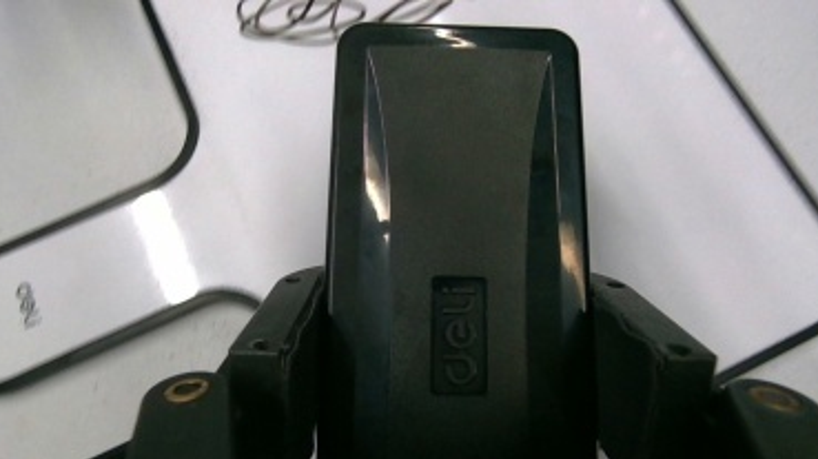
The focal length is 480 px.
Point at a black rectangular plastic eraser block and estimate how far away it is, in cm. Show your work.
Pixel: (455, 429)
Opposite edges: (329, 278), (586, 278)
Size in pixels = 586 - 329 = 257 px
True size ~ 4.2 cm
Distance = focal length * true size / size in pixels = 480 * 4.2 / 257 = 7.8 cm
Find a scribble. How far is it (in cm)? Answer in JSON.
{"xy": [300, 27], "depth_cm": 15.9}
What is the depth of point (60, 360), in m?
0.135
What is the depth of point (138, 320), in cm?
13.7
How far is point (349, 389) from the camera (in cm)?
7.4
